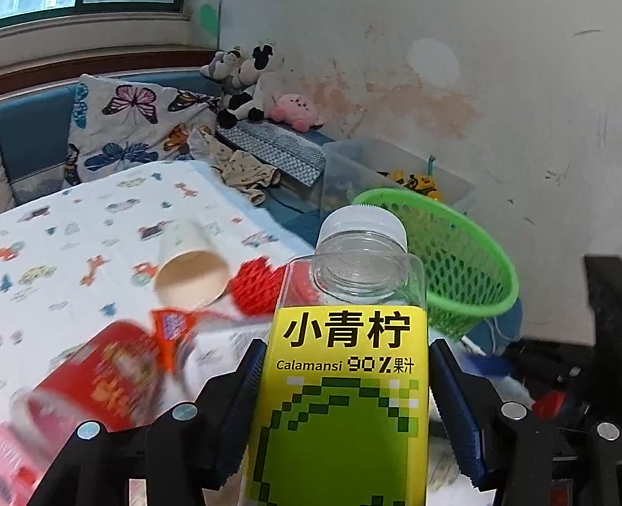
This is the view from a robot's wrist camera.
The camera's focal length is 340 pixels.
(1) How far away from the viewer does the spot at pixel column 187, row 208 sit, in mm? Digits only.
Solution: 479
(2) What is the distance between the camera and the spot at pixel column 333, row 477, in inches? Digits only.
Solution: 3.0
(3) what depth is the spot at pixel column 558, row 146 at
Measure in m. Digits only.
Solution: 0.799
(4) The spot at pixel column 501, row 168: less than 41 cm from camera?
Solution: No.
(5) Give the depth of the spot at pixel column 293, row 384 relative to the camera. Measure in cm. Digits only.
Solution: 9.7
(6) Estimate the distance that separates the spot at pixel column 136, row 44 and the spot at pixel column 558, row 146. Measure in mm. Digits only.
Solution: 2029
